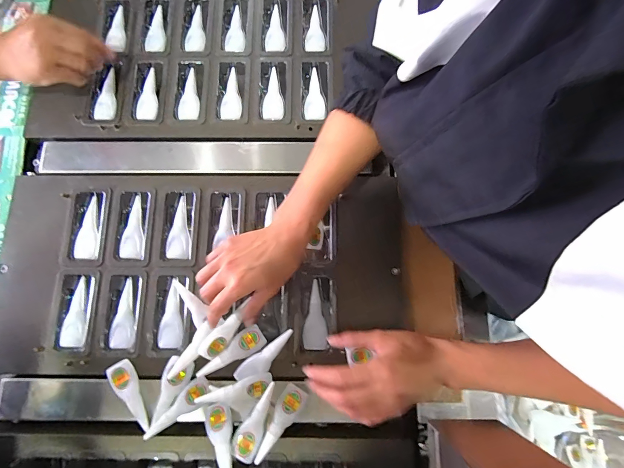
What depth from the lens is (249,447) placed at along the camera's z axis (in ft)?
1.198

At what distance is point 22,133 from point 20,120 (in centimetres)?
2.1

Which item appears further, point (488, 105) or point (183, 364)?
point (183, 364)

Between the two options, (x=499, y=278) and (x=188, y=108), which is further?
(x=188, y=108)

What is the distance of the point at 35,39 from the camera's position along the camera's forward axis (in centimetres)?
39.4

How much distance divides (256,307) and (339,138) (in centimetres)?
21.2

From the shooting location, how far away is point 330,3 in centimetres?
50.7

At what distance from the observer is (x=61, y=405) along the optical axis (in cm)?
41.0

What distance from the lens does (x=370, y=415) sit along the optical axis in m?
0.329

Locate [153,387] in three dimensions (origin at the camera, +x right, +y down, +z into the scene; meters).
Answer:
(-0.194, 0.188, 0.401)

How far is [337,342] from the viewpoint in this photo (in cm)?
36.0

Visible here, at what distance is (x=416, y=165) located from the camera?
0.802 ft

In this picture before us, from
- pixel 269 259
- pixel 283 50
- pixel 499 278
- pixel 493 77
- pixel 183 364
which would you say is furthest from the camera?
pixel 283 50

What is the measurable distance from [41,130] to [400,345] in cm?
56.3

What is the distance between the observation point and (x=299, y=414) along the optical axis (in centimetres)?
38.2

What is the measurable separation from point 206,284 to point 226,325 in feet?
0.209

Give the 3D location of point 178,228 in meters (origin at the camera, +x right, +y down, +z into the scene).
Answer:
(-0.180, -0.008, 0.442)

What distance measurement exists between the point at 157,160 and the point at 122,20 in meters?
0.238

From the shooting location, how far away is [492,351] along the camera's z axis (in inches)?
13.34

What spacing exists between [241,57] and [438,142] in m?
0.398

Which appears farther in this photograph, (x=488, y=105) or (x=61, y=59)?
(x=61, y=59)

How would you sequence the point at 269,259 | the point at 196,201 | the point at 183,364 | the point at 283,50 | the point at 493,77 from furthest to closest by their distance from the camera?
the point at 283,50, the point at 196,201, the point at 183,364, the point at 269,259, the point at 493,77

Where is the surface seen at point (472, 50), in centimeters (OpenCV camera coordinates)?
(8.5, -9.7, 17.4)
